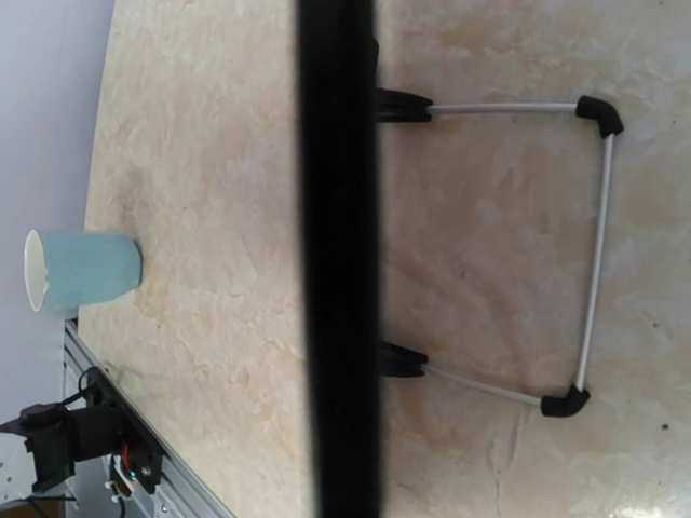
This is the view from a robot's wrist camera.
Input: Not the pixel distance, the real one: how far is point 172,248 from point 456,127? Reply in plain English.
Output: Around 33 cm.
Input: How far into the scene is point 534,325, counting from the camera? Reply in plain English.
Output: Roughly 28 cm.
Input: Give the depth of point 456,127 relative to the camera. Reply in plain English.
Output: It's roughly 30 cm from the lens.
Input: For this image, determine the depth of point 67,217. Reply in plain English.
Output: Roughly 72 cm from the viewpoint.
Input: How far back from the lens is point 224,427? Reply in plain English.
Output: Looks like 49 cm.
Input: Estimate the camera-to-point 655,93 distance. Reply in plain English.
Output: It's 23 cm away.
